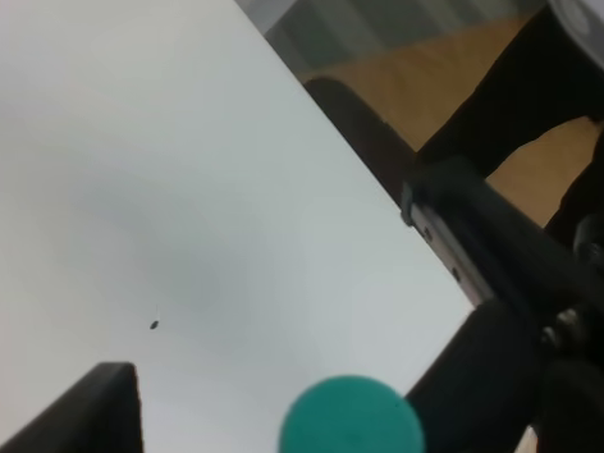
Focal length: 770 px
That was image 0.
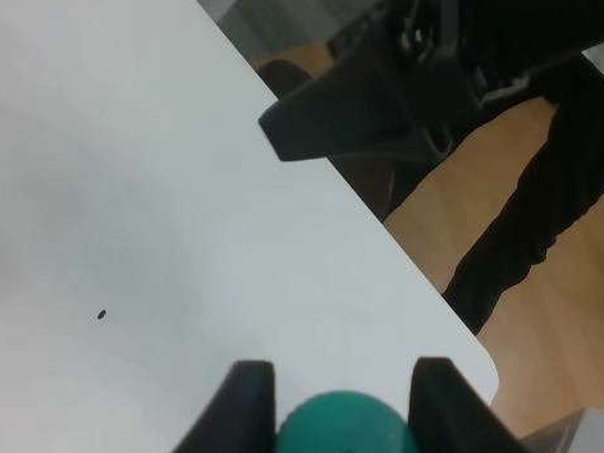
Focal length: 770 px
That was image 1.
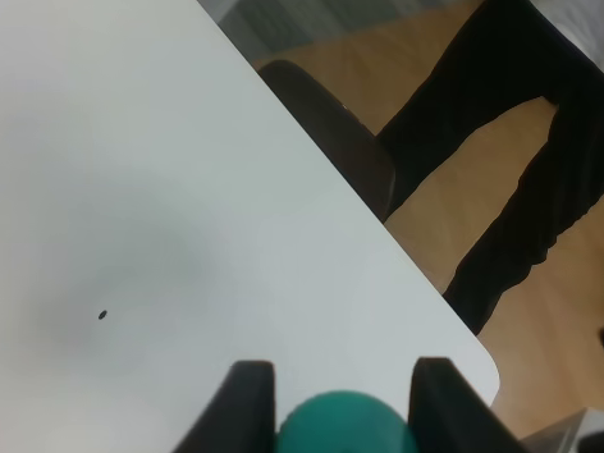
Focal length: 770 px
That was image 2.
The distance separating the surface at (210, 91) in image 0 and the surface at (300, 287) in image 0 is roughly 0.180 m.
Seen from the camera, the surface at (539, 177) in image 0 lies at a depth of 2.763 m.
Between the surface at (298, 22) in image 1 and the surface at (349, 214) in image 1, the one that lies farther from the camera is the surface at (298, 22) in image 1.
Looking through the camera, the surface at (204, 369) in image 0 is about 0.467 m away.
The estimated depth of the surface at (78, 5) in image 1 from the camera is 0.598 m.
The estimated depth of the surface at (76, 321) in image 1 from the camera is 0.440 m.
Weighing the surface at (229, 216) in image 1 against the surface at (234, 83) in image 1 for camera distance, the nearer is the surface at (229, 216) in image 1.
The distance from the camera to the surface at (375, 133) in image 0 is 1.227 m.
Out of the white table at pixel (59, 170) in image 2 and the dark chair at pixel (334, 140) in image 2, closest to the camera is the white table.
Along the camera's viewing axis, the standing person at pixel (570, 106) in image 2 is 1.204 m out.
